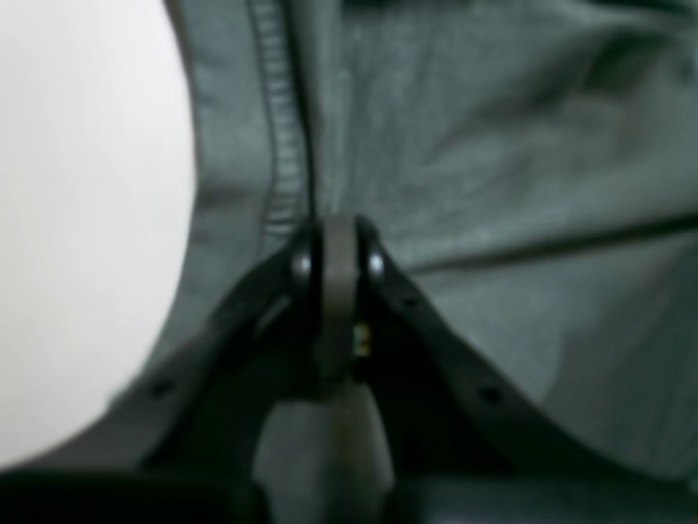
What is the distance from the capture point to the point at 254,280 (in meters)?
0.095

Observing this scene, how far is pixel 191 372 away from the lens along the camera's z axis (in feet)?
0.216

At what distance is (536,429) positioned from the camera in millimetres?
60

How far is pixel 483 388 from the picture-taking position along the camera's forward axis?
0.068 m

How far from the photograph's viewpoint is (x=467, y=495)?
0.132 feet

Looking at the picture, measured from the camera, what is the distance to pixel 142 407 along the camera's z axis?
0.058 m

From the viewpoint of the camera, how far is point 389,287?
0.096 metres
